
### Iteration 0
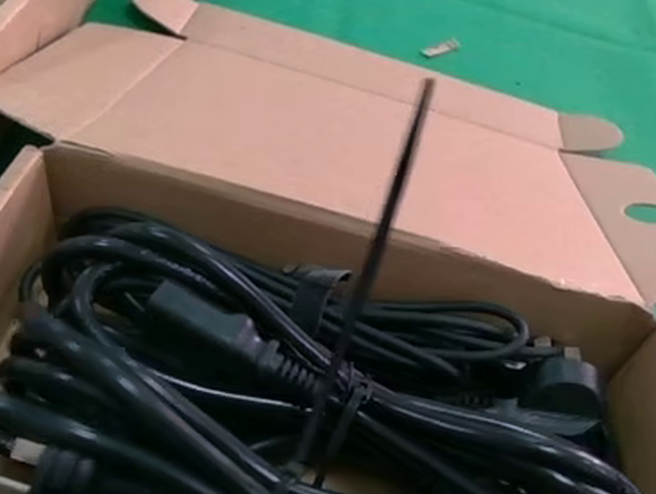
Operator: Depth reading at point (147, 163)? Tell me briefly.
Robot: Point (147, 163) is at a depth of 0.261 m.
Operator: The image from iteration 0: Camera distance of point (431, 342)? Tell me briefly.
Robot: The range from the camera to point (431, 342) is 0.257 m.

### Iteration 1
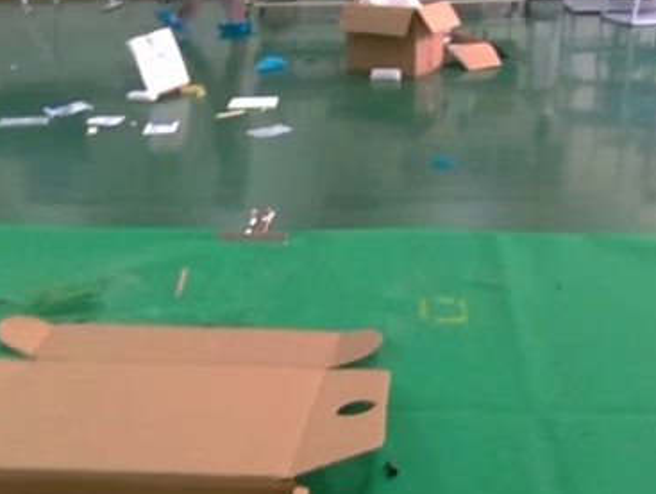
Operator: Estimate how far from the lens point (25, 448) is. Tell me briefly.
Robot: Point (25, 448) appears at a camera distance of 0.395 m.
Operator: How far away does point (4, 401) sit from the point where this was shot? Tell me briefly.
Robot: Point (4, 401) sits 0.469 m from the camera.
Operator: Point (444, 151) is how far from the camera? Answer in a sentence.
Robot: From the viewpoint of this photo, point (444, 151) is 3.186 m away.
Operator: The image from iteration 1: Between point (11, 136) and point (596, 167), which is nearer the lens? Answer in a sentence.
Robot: When point (596, 167) and point (11, 136) are compared by distance to the camera, the closer is point (596, 167).
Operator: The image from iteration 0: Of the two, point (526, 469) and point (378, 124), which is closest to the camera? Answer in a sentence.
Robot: Of point (526, 469) and point (378, 124), the lower depth value goes to point (526, 469).
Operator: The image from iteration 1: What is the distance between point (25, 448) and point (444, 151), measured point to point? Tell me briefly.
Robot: The straight-line distance between point (25, 448) and point (444, 151) is 2.929 m.
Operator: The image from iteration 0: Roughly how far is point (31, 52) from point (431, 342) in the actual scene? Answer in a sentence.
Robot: The segment joining point (31, 52) and point (431, 342) has a length of 0.227 m.
